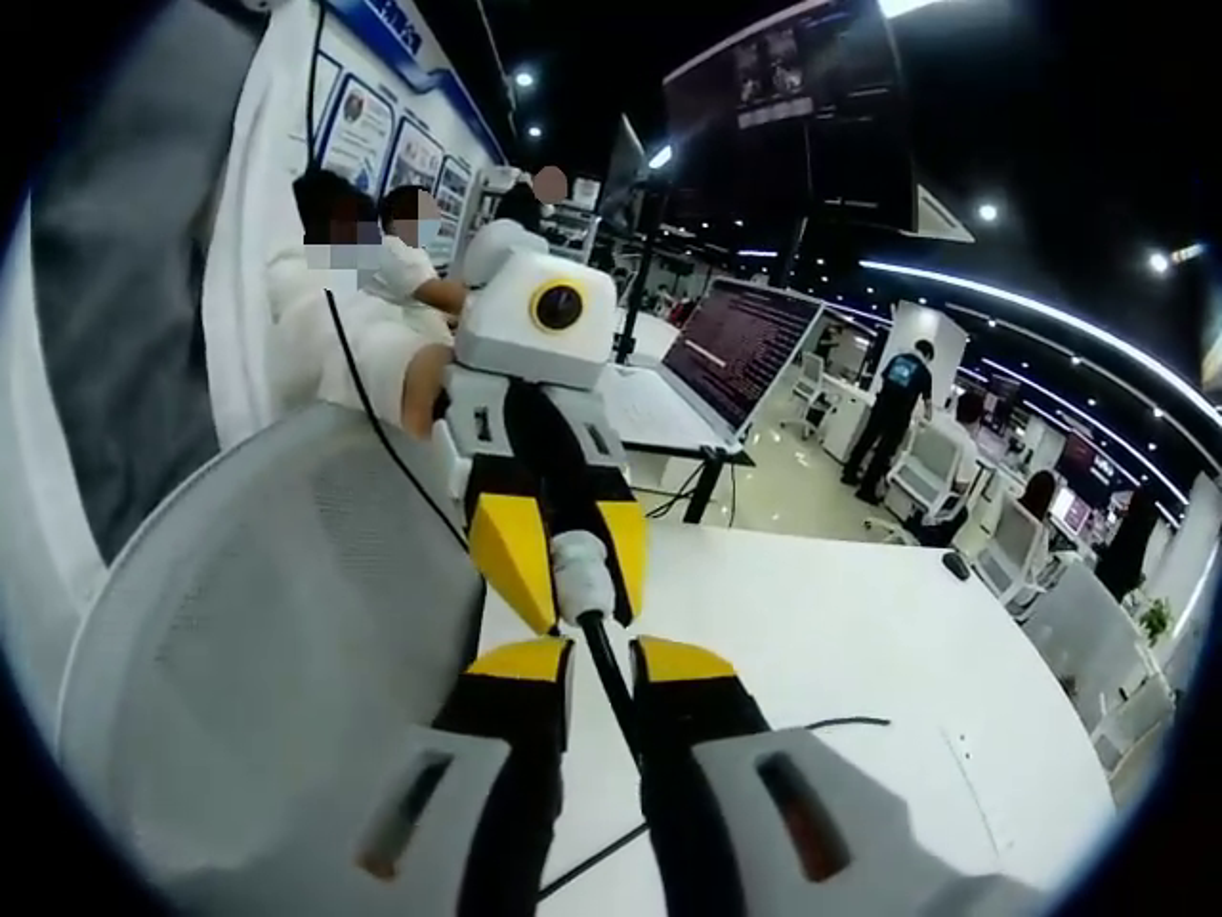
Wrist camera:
Give me the width of the gland at (579,562), please. I need it in cm. A rough figure will do.
=> Around 2 centimetres.
Compute the depth of the gland at (579,562) in camera coordinates. I need it in cm. A rough figure will do.
=> Around 13 centimetres.
